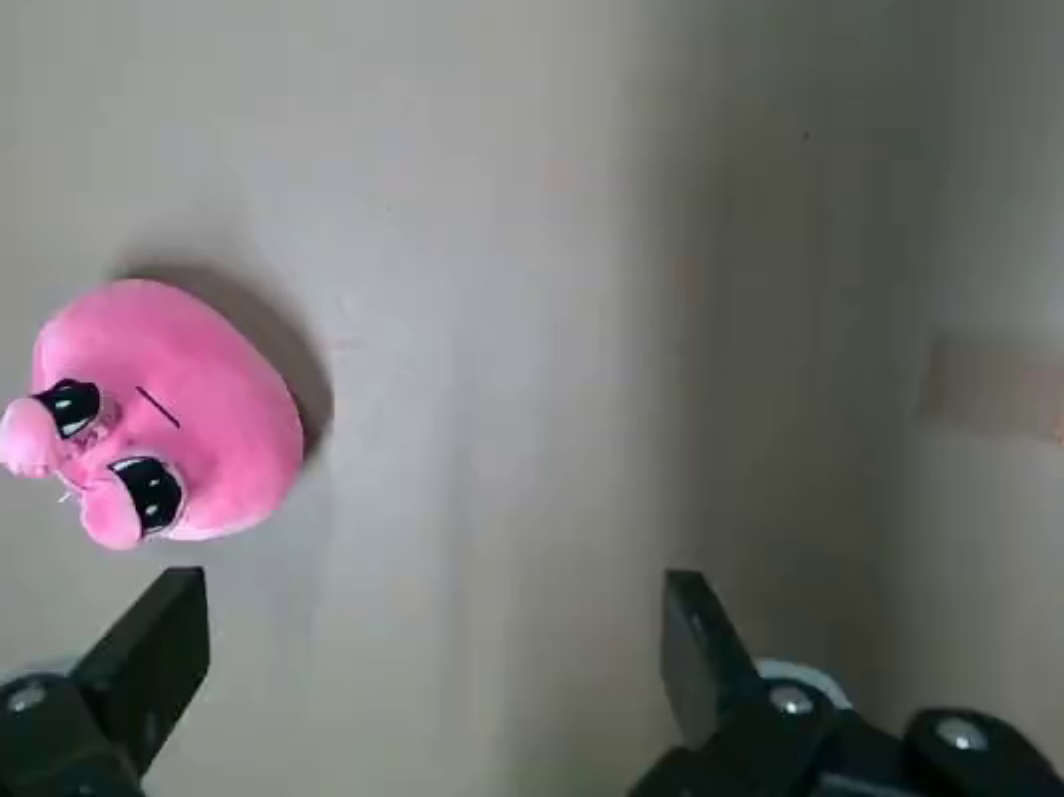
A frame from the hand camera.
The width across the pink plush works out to 19.5 centimeters.
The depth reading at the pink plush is 47.0 centimeters.
